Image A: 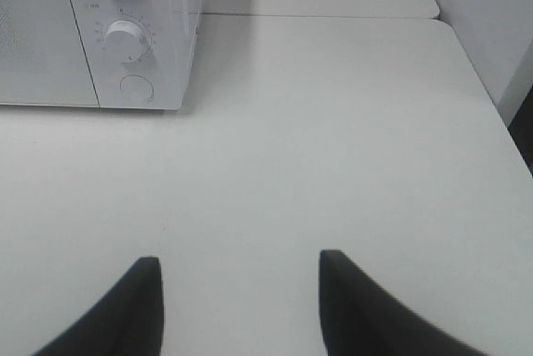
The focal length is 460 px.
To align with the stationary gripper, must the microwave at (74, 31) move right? Yes.
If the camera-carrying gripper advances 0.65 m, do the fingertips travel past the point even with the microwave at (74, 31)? Yes.
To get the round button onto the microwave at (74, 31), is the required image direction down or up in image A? Up.
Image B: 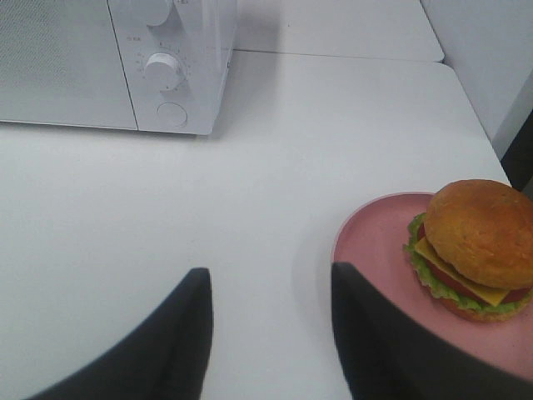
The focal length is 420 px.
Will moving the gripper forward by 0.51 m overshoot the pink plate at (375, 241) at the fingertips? Yes.
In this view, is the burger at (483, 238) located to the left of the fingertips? No.
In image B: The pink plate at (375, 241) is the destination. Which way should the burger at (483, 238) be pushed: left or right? Left.
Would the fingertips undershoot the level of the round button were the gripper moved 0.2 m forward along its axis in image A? Yes.
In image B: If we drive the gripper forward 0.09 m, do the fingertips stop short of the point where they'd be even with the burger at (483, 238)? Yes.
